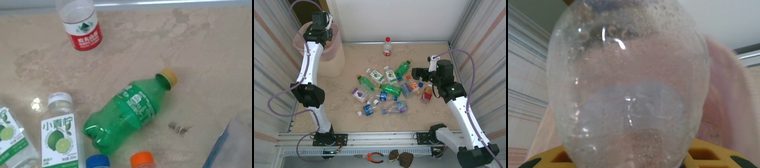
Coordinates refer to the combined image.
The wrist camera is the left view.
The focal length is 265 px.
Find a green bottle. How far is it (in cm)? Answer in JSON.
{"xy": [126, 113], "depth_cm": 36.4}
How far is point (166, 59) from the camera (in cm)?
46.7
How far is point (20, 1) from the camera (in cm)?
74.3
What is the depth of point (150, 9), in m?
0.54
